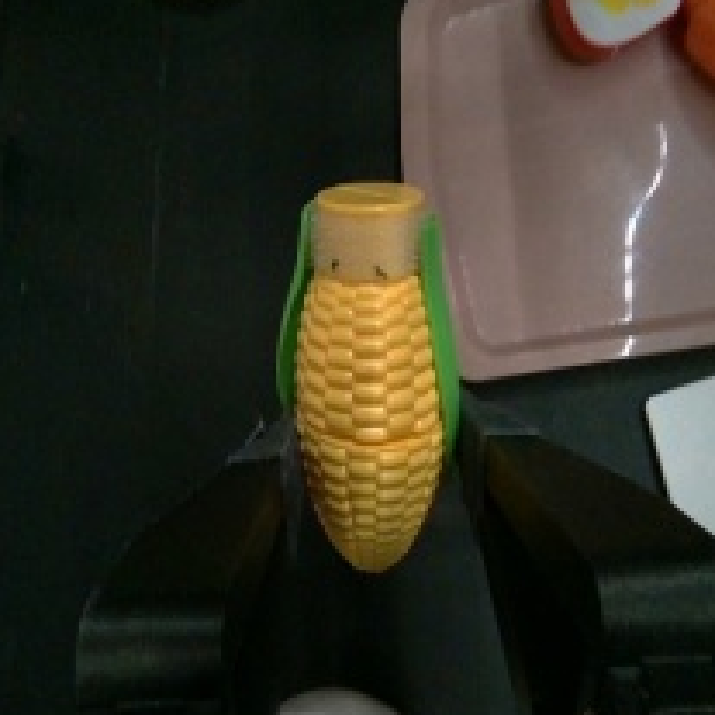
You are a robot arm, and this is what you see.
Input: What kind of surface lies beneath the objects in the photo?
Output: A dark, flat surface
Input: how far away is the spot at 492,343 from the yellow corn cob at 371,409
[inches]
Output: 5.3 in
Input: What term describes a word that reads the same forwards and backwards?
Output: A palindrome
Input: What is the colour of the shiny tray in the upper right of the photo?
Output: Pale pink
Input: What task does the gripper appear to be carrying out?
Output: Handling a toy corn cob
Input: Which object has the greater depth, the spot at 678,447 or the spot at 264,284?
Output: The spot at 264,284
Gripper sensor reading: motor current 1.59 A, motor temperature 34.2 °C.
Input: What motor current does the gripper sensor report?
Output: The reported motor current is 1.59 A.
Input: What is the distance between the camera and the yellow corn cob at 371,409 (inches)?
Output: 4.4 in
